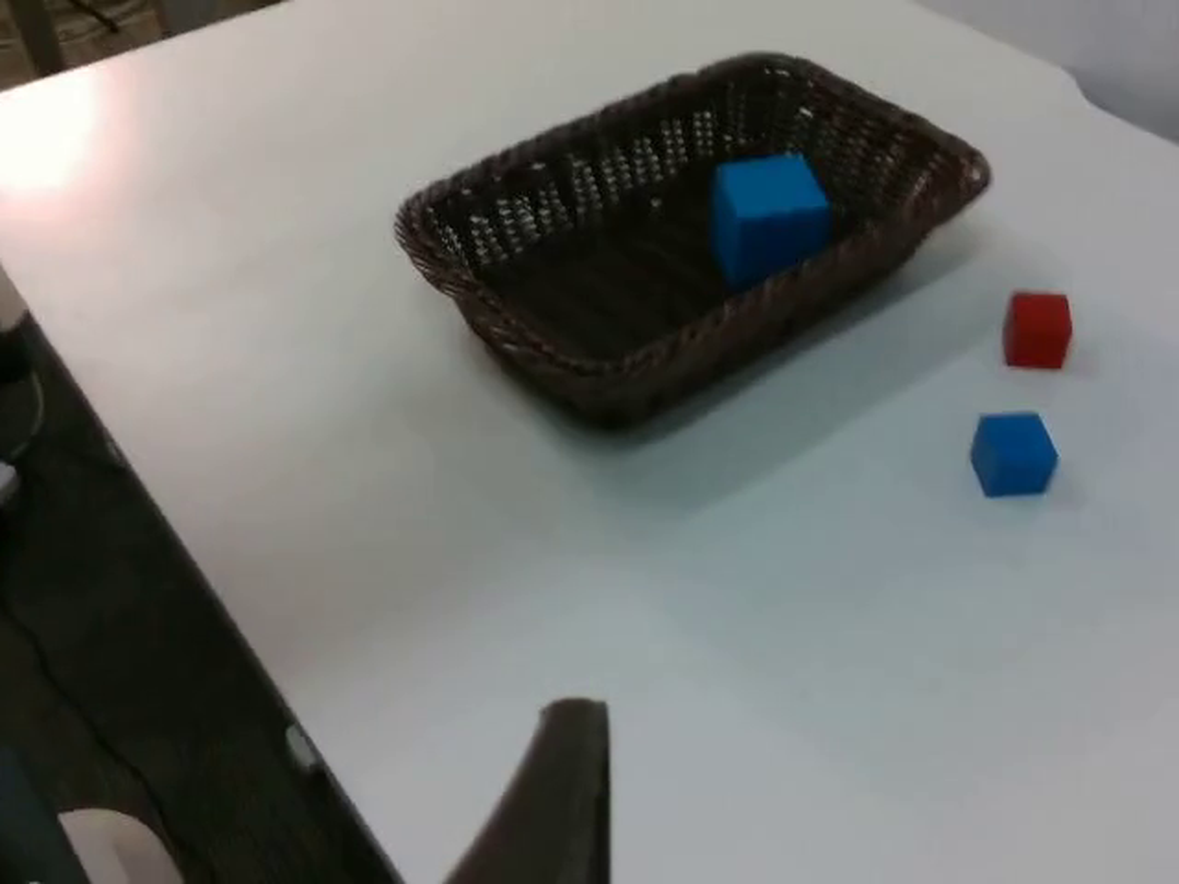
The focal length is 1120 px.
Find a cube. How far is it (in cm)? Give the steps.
Pixel: (767, 218)
Opposite edges: (711, 238), (819, 186)
Span in pixels = sqrt((819 - 711)**2 + (238 - 186)**2) = 120 px
Actual span ~ 6.6 cm
Distance from the camera = focal length * actual span / span in pixels = 1120 * 6.6 / 120 = 61.6 cm
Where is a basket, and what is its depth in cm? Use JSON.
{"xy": [555, 358], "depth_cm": 52.6}
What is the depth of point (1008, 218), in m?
0.701
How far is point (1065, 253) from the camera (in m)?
0.675
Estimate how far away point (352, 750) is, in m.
0.452
